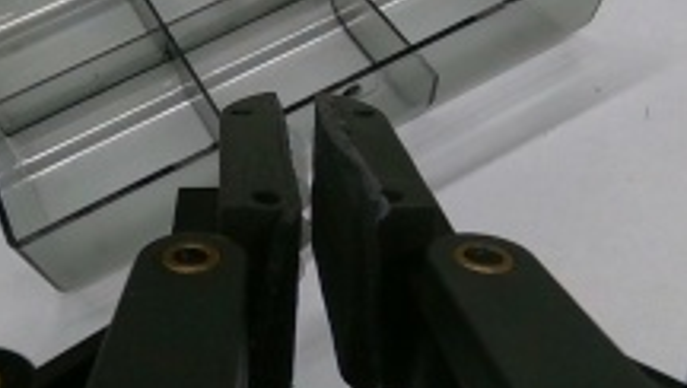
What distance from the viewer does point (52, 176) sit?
0.677ft

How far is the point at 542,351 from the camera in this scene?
2.53 inches

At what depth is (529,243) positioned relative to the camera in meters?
0.203

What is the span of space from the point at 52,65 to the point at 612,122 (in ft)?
0.605

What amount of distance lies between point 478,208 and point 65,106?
13.1 cm

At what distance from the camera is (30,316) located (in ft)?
0.619

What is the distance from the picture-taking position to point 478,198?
209 millimetres

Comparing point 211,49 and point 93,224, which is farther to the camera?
point 211,49

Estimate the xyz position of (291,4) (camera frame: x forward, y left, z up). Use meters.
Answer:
(0.233, 0.018, 0.065)

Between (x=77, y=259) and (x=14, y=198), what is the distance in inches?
0.93

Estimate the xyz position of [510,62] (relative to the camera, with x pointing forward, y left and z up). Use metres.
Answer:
(0.222, -0.051, 0.041)

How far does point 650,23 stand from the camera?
240 millimetres

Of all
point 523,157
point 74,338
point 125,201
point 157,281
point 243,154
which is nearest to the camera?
point 157,281

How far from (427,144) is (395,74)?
38 millimetres

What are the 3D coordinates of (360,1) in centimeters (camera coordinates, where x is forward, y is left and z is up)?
(21.5, -0.5, 6.0)

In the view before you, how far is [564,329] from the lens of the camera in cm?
6.7

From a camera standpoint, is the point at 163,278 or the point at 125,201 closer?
the point at 163,278

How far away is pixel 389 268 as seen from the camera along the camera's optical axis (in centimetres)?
8.4

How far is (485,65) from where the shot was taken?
21.3 centimetres

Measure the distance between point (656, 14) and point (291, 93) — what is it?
126 millimetres

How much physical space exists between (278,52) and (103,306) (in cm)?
9.9

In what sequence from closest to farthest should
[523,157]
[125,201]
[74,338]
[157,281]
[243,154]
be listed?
[157,281] → [243,154] → [125,201] → [74,338] → [523,157]

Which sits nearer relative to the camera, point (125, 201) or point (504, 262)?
point (504, 262)
